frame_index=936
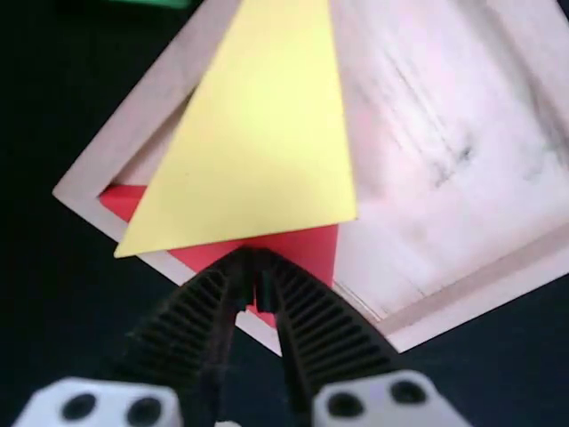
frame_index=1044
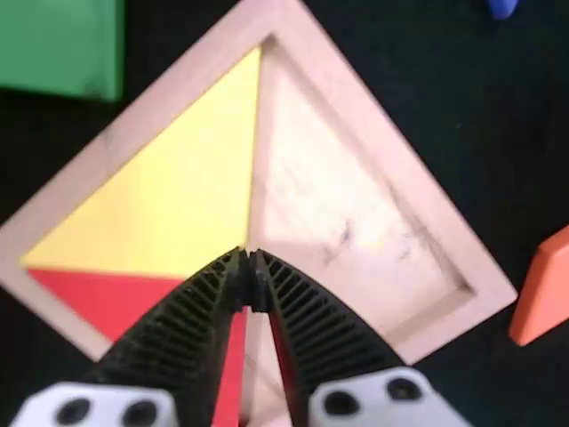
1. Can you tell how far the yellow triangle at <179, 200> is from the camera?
11.9 cm
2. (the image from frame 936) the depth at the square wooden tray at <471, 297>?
12.8 cm
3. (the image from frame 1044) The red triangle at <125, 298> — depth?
12.6 cm
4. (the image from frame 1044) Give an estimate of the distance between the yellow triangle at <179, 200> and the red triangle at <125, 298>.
3.6 cm
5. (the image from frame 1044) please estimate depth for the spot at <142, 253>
12.3 cm
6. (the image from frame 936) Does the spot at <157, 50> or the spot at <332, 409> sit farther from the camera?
the spot at <157, 50>
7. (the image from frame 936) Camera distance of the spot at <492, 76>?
9.5 cm
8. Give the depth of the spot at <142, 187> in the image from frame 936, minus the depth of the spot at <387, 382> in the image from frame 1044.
3.8 cm
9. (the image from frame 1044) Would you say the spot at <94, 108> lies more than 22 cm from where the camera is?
no
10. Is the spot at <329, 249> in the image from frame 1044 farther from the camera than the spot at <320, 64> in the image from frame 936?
yes
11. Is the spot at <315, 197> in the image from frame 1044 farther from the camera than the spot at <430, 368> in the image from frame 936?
no
